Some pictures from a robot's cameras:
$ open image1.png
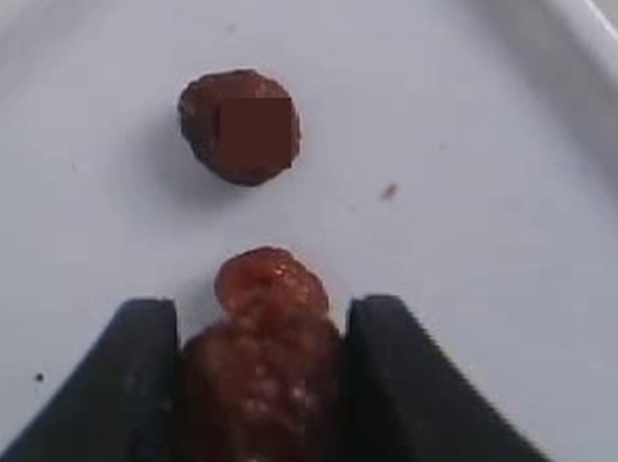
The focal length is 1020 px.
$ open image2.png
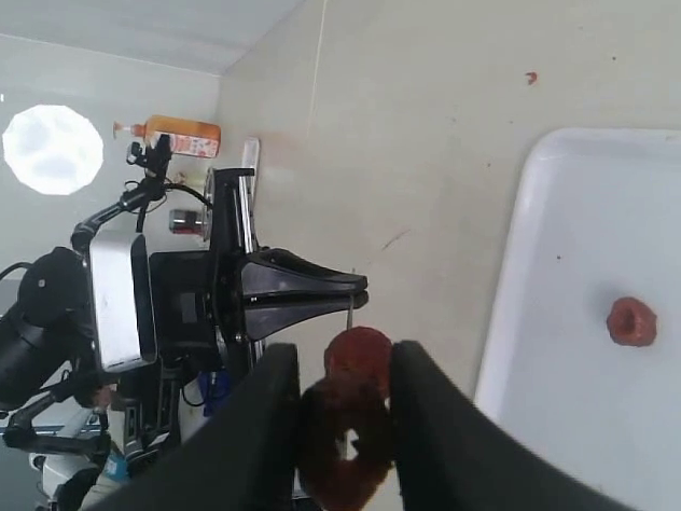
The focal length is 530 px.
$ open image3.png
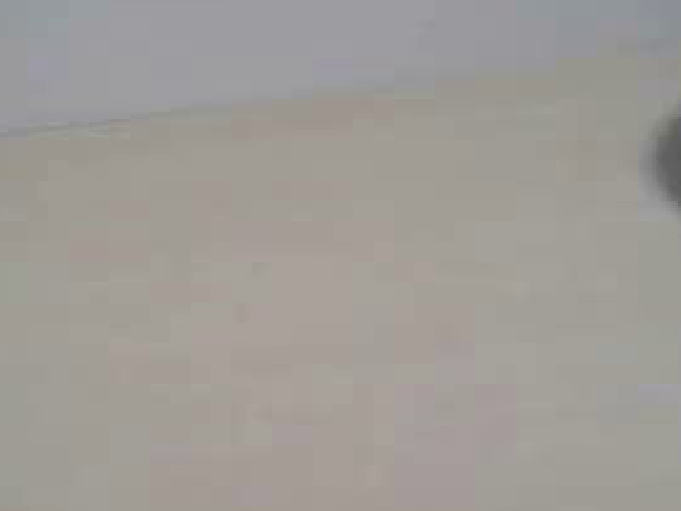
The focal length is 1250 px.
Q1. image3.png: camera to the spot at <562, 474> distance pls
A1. It's roughly 41.0 centimeters from the lens.

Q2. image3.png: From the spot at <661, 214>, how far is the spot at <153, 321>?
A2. About 22.4 centimeters.

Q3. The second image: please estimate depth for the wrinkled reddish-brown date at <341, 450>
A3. That's 11.0 centimeters.

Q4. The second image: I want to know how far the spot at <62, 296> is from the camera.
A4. The camera is 32.3 centimeters from the spot at <62, 296>.

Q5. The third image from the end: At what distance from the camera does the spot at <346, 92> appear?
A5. 22.3 centimeters from the camera.

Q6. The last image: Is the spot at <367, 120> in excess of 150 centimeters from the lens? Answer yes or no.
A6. no

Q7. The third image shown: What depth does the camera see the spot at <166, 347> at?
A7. Estimated at 48.4 centimeters.

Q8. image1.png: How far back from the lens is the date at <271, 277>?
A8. Depth: 22.1 centimeters.

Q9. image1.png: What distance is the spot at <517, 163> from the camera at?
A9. 21.5 centimeters.

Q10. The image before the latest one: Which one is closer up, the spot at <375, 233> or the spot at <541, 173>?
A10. Going with the spot at <541, 173>.

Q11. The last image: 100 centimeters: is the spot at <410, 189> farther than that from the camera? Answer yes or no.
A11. no

